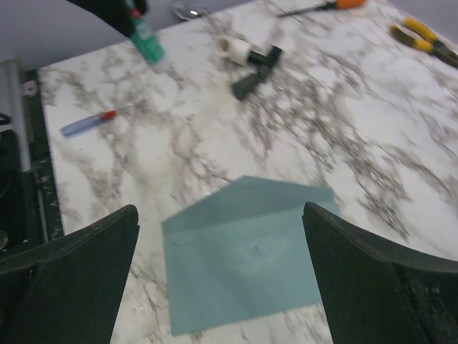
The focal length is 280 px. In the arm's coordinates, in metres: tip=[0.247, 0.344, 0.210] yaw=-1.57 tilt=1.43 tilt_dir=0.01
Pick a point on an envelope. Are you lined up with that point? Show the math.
Envelope: pixel (239, 265)
Spot straight below the gripper: (231, 283)
Error right in the picture ≈ 0.009 m
Error up in the picture ≈ 0.020 m
Picture right, in the arm's axes = (cos(yaw), sin(yaw)) = (cos(-1.57), sin(-1.57)) = (0.001, -1.000)
Picture up, in the arm's axes = (-sin(yaw), cos(yaw)) = (1.000, 0.001)
Move = error right * picture right + error up * picture up = 0.009 * (0.001, -1.000) + 0.020 * (1.000, 0.001) = (0.020, -0.009) m
Goal = tip + move = (0.247, 0.344) + (0.020, -0.009) = (0.267, 0.335) m
Length of the move = sqrt(0.020^2 + (-0.009)^2) = 0.022 m
Lined up (within 0.02 m)? 0.022 >= 0.02, so no
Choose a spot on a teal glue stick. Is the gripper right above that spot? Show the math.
Teal glue stick: pixel (144, 39)
Spot straight below the gripper: (231, 283)
Error right in the picture ≈ -0.063 m
Error up in the picture ≈ 0.146 m
Picture right, in the arm's axes = (cos(yaw), sin(yaw)) = (cos(-1.57), sin(-1.57)) = (0.001, -1.000)
Picture up, in the arm's axes = (-sin(yaw), cos(yaw)) = (1.000, 0.001)
Move = error right * picture right + error up * picture up = -0.063 * (0.001, -1.000) + 0.146 * (1.000, 0.001) = (0.146, 0.063) m
Goal = tip + move = (0.247, 0.344) + (0.146, 0.063) = (0.393, 0.407) m
Length of the move = sqrt(0.146^2 + 0.063^2) = 0.159 m
Lined up (within 0.02 m)? 0.159 >= 0.02, so no
